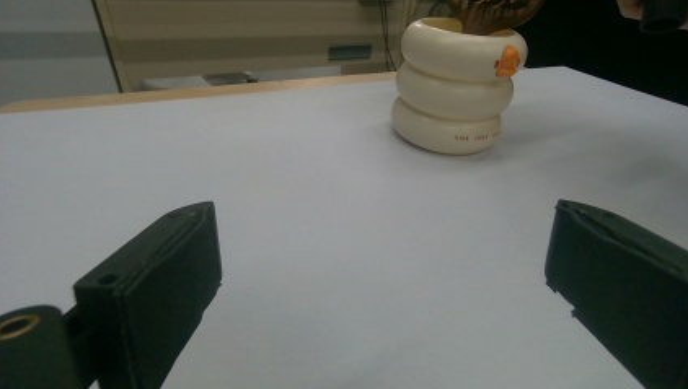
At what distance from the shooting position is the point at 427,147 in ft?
1.025

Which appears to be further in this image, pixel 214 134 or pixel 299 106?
pixel 299 106

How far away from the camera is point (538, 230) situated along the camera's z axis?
0.777ft

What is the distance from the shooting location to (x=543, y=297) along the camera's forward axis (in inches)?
7.44

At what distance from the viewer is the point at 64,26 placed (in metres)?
1.059

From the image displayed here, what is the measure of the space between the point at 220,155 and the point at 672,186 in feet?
1.250

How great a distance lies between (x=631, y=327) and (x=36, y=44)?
145.8cm

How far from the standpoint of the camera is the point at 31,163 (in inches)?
10.19

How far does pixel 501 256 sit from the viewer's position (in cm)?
21.4

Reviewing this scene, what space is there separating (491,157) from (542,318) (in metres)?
0.174

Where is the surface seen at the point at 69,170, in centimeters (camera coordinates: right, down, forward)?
(-20.0, -1.8, 25.6)

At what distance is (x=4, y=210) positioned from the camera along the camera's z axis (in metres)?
0.216

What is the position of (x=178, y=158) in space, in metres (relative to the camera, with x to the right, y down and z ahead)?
(-0.131, -0.028, 0.280)

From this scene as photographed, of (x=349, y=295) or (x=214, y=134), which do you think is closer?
(x=349, y=295)

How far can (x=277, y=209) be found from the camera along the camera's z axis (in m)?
0.236

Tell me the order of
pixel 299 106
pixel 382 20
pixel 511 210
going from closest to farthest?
1. pixel 511 210
2. pixel 299 106
3. pixel 382 20

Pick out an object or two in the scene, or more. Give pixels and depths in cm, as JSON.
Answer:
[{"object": "cup", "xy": [454, 85], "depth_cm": 28.0}]

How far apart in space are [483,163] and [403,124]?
0.078 metres
